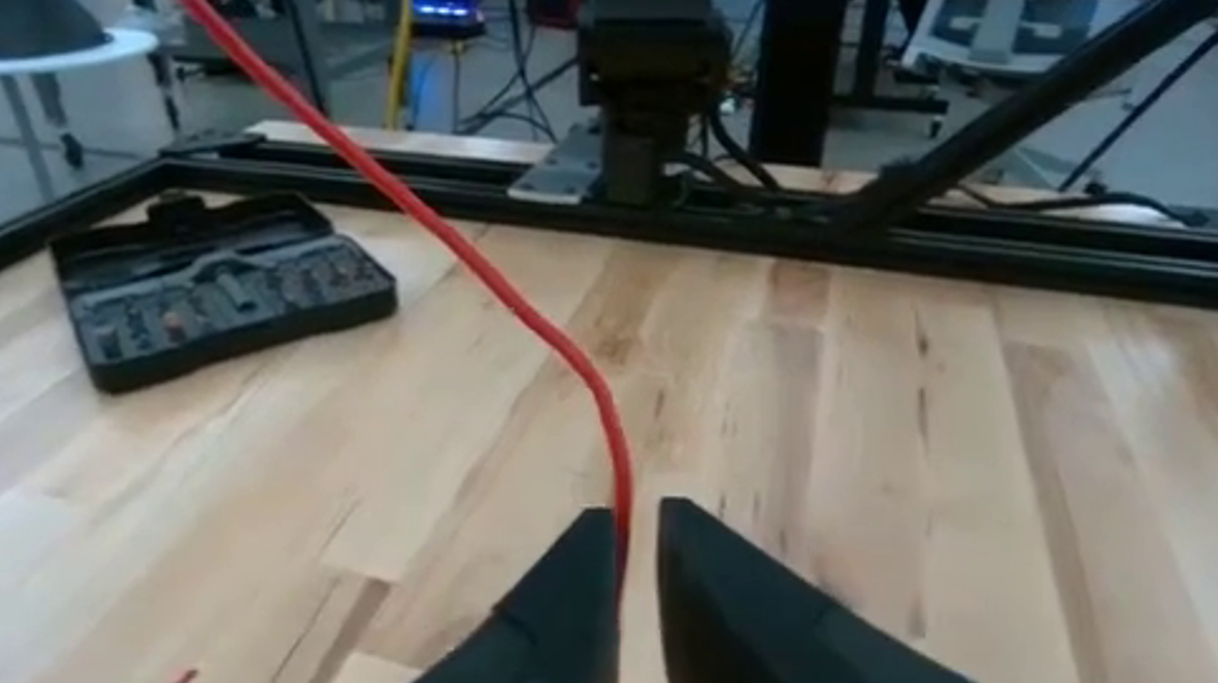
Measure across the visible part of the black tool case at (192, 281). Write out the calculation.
True size ≈ 15.5 cm
Edge pixels: (70, 317), (349, 237)
Size in pixels = √((349 - 70)² + (317 - 237)²) = 290 px
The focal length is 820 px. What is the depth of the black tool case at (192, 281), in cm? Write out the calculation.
Depth = focal length · true size / size in pixels = 820 · 15.5 / 290 = 43.8 cm
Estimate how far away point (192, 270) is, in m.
0.451
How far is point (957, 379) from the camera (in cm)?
39.7
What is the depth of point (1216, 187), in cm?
250.9
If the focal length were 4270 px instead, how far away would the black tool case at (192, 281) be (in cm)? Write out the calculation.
Depth = focal length · true size / size in pixels = 4270 · 15.5 / 290 = 228.2 cm
